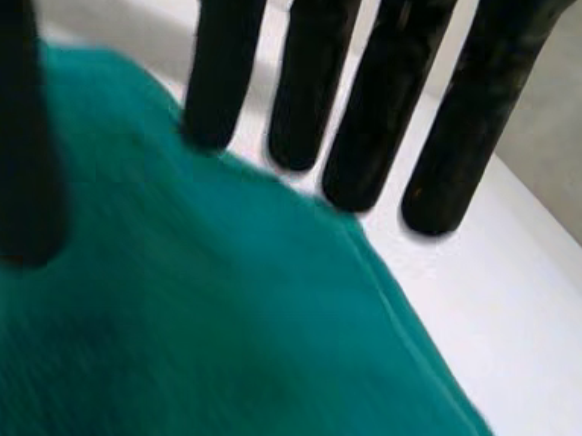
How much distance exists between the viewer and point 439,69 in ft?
2.764

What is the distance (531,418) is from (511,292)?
128 mm

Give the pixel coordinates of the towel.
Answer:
(257, 409)

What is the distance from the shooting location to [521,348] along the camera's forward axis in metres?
0.353

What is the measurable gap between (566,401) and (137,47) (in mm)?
316

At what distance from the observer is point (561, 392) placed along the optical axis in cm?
34.0

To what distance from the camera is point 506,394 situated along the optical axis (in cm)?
30.0

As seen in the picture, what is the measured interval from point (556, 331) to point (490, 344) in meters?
0.111

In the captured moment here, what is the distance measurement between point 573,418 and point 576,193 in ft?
1.514

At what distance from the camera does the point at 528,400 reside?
0.308m

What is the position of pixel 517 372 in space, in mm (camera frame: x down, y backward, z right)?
(83, -324, 119)

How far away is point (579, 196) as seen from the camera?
726 mm

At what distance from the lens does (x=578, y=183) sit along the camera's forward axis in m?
0.733

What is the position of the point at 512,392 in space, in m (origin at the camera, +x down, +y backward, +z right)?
(0.088, -0.305, 0.110)

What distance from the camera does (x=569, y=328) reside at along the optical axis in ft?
1.427
